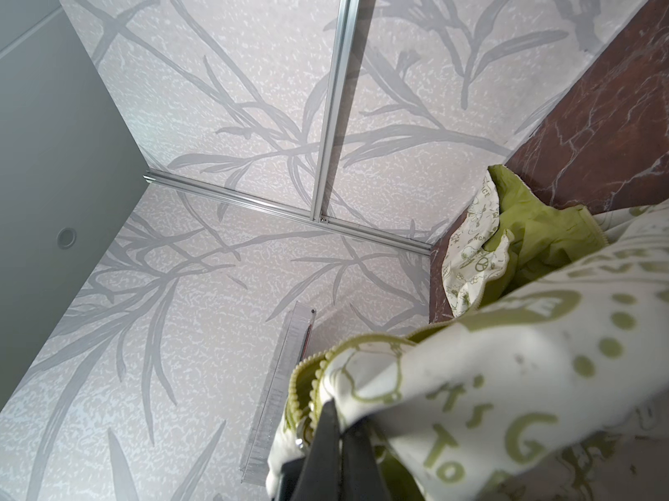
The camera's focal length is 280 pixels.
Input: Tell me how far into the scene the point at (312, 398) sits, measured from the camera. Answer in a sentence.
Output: The distance from the camera to the point at (312, 398) is 3.8 inches.
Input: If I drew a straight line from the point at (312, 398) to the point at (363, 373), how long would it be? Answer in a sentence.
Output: The real-world distance between the point at (312, 398) and the point at (363, 373) is approximately 1.0 inches.
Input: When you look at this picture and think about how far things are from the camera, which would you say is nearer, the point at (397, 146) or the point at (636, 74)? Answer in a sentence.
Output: When the point at (397, 146) and the point at (636, 74) are compared by distance to the camera, the closer is the point at (636, 74).
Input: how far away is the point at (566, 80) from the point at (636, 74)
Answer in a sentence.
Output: Taking depth into account, the point at (636, 74) and the point at (566, 80) are 5.9 inches apart.
